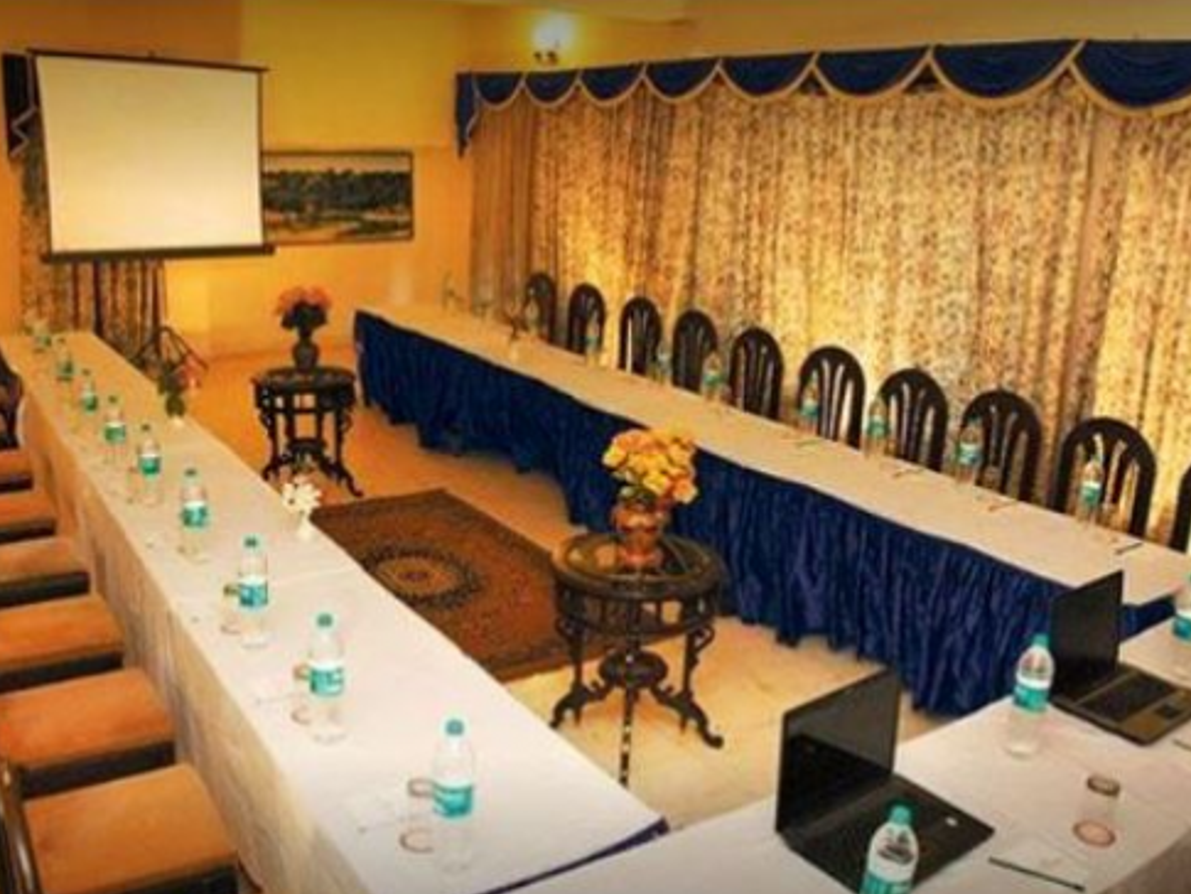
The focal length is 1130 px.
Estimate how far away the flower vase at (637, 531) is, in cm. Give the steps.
Endpoints: (639, 499), (639, 572)
Physical size ≈ 24.1 cm
Size in pixels = 572 − 499 = 73 px
Distance from the camera = focal length × physical size ÷ size in pixels = 1130 × 24.1 ÷ 73 = 373.1 cm
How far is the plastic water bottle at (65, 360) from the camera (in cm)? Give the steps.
Endpoints: (62, 334), (65, 386)
Physical size ≈ 25.1 cm
Size in pixels = √((65 − 62)² + (386 − 334)²) = 52 px
Distance from the camera = focal length × physical size ÷ size in pixels = 1130 × 25.1 ÷ 52 = 545.4 cm
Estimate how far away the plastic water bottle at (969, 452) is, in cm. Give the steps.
Endpoints: (975, 420), (969, 484)
Physical size ≈ 25.3 cm
Size in pixels = √((975 − 969)² + (484 − 420)²) = 64 px
Distance from the camera = focal length × physical size ÷ size in pixels = 1130 × 25.3 ÷ 64 = 446.7 cm
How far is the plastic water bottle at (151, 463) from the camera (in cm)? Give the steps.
Endpoints: (149, 423), (149, 503)
Physical size ≈ 28.2 cm
Size in pixels = 503 − 423 = 80 px
Distance from the camera = focal length × physical size ÷ size in pixels = 1130 × 28.2 ÷ 80 = 398.3 cm
